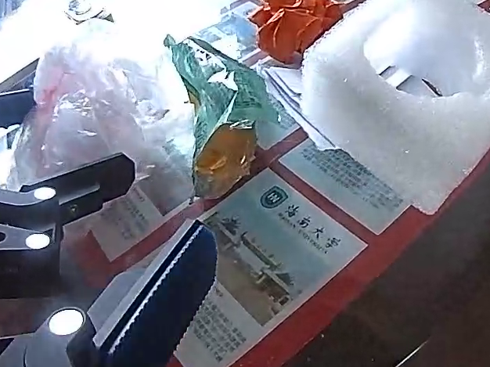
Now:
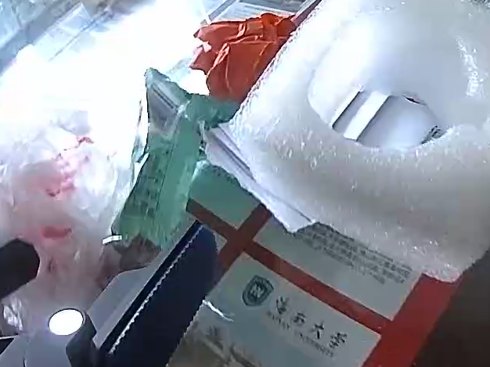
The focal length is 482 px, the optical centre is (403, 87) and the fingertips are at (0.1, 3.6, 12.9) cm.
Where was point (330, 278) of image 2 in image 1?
[335, 198]
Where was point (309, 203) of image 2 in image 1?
[342, 126]
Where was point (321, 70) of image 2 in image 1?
[373, 35]
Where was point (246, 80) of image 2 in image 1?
[291, 42]
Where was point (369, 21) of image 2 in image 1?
[415, 10]
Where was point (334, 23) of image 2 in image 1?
[391, 4]
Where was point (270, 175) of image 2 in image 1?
[318, 100]
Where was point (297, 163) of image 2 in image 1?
[347, 89]
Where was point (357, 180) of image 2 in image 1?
[389, 106]
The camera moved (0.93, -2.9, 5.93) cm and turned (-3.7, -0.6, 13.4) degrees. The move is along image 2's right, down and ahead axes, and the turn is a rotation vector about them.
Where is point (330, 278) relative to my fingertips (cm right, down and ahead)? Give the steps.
In image 1: (335, 198)
Lens distortion: too large to triangulate
Estimated depth ≈ 17.5 cm
Right of the camera ≈ -2.8 cm
Down from the camera ≈ 7.4 cm
Offset = (right, down, depth) - fingertips = (-2.8, 7.4, 17.5) - (0.1, 3.6, 12.9) = (-2.9, 3.8, 4.6) cm
Between the fingers? no
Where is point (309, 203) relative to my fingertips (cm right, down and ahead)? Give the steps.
In image 1: (342, 126)
Lens distortion: small
Corrected for the turn = (342, 126) rotated by (3.7, 0.6, -13.4) degrees = (354, 107)
Disparity in y = 107 - 203 = -96 px
Pixels from centre = 107 - 87 = 20 px
Depth = (focal length * move down - pixels from centre * move ahead) / disparity = (482 * (-2.9) - 20 * 5.93) / (-96) = (-1397.8 - 118.6) / (-96) = -1516.4 / (-96) = 15.8 cm
Right of the camera ≈ -3.2 cm
Down from the camera ≈ 3.9 cm
Offset = (right, down, depth) - fingertips = (-3.2, 3.9, 15.8) - (0.1, 3.6, 12.9) = (-3.3, 0.3, 2.9) cm
Between the fingers? no
